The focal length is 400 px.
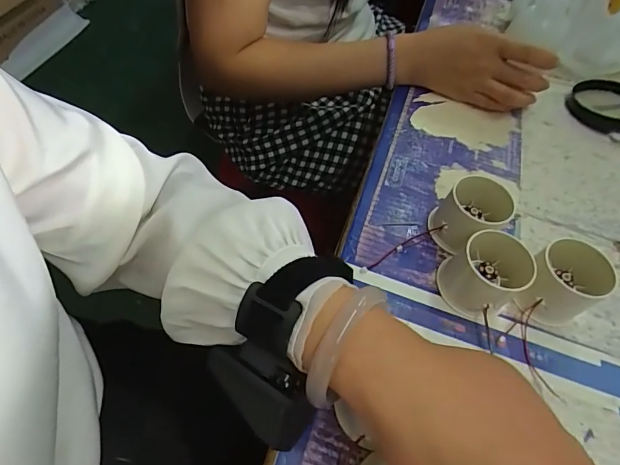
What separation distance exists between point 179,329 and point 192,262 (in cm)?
5.2

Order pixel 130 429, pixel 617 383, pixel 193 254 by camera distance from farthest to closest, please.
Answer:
pixel 130 429
pixel 617 383
pixel 193 254

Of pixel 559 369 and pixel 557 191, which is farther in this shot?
pixel 557 191

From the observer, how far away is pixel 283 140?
1.933 ft

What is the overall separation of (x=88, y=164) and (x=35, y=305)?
0.081m

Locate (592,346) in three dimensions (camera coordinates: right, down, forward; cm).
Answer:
(21.9, 8.8, 33.6)

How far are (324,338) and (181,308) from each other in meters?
0.098

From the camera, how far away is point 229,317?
0.239m

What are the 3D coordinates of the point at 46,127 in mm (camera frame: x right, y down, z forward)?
(-142, -57, 205)

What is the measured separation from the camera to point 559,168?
1.453ft

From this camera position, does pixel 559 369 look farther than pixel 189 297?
Yes

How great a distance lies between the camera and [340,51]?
44.5 centimetres

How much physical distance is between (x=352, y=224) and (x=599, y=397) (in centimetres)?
22.0

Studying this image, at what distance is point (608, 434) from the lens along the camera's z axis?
0.988 feet

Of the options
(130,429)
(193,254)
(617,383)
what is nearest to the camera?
(193,254)

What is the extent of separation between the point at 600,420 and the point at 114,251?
0.356 m

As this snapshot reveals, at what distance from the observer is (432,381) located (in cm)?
19.8

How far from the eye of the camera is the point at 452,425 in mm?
184

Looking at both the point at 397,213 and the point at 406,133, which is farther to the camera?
the point at 406,133

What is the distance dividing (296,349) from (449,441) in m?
0.079

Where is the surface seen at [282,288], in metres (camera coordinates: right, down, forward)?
(-0.016, 0.030, 0.223)

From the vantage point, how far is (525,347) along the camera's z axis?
0.329 metres

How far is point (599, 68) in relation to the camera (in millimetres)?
526
